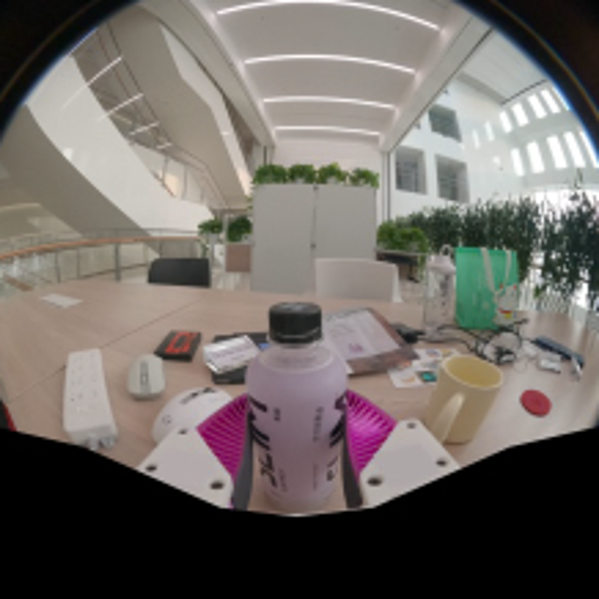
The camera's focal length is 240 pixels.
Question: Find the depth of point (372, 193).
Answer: 8.9 feet

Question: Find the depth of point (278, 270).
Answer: 9.9 feet

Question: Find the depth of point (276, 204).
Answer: 9.4 feet

